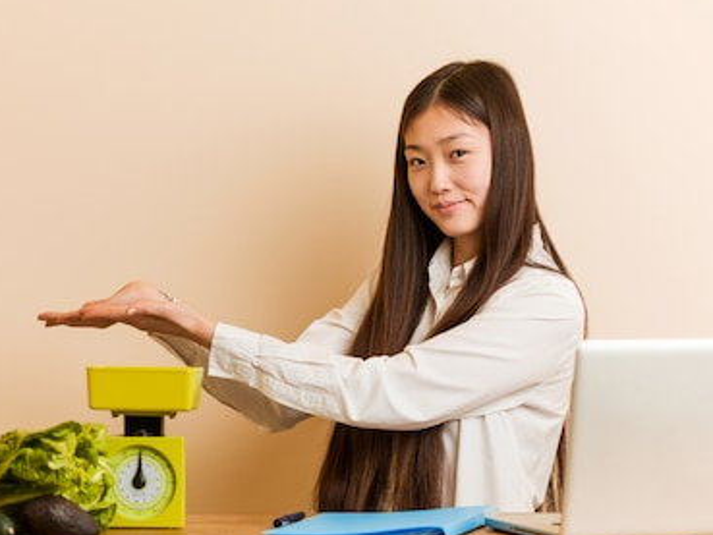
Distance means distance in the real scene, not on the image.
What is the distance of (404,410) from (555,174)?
0.91 metres

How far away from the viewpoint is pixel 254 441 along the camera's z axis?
329 cm

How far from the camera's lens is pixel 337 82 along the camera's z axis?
129 inches

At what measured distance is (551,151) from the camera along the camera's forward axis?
330cm

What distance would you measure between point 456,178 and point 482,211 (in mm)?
84

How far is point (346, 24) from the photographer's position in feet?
10.7

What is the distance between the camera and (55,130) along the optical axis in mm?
3217

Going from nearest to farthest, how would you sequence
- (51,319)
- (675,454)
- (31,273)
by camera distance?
1. (675,454)
2. (51,319)
3. (31,273)

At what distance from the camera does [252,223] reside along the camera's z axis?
129 inches

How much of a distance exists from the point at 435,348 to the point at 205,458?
0.85m

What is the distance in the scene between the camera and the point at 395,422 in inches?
103

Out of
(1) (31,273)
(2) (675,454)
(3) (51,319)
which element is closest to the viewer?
(2) (675,454)

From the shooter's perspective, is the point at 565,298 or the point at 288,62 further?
the point at 288,62

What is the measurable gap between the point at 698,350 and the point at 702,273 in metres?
1.32

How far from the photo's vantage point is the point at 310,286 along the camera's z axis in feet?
10.8

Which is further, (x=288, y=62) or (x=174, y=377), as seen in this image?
(x=288, y=62)

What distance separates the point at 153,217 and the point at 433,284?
669mm

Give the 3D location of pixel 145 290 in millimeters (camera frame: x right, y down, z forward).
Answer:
(-384, 42, 2725)

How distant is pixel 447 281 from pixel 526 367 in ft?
1.08

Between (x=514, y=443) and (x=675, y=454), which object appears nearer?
(x=675, y=454)

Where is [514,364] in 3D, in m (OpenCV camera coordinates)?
(0.28, 0.17, 2.68)

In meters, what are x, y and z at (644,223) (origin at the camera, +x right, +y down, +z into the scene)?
(0.64, -0.10, 3.33)

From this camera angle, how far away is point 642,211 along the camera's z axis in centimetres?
333
